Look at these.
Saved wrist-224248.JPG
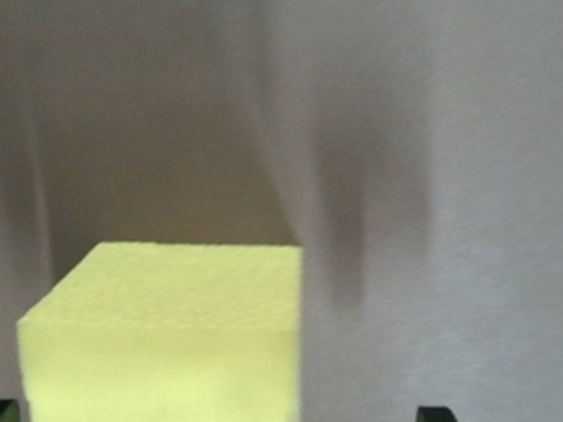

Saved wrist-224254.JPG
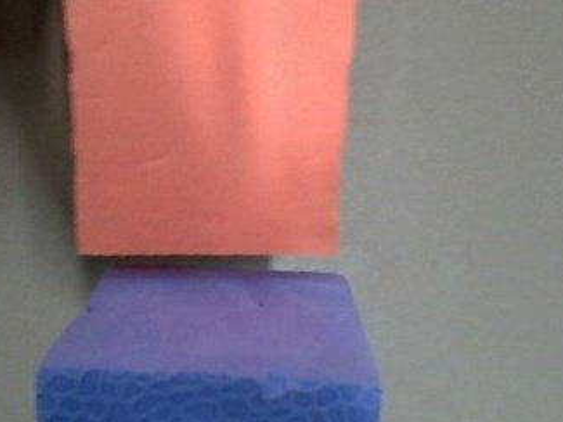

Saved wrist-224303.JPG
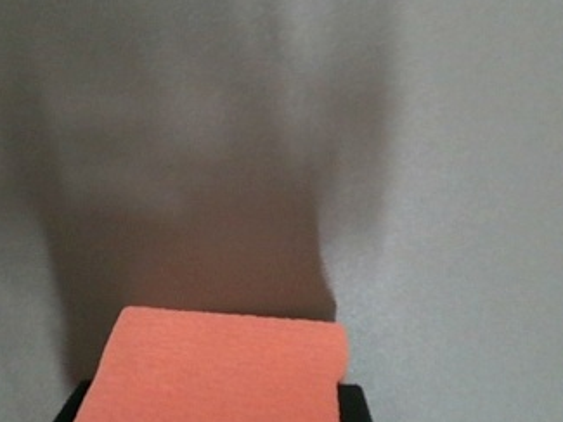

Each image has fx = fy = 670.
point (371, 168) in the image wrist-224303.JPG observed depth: 173 millimetres
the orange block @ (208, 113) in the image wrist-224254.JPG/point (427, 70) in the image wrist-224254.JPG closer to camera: the orange block @ (208, 113) in the image wrist-224254.JPG
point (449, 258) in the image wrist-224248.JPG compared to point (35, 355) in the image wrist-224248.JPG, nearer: point (35, 355) in the image wrist-224248.JPG
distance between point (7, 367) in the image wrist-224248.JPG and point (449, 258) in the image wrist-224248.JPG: 137 millimetres
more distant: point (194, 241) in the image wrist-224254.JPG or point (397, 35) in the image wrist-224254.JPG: point (397, 35) in the image wrist-224254.JPG
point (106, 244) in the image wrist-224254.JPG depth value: 149 millimetres
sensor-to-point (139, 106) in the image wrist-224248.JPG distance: 185 millimetres
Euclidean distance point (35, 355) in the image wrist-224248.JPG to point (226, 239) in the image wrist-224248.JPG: 70 millimetres
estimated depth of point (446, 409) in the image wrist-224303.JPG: 203 millimetres
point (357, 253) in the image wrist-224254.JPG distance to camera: 223 millimetres
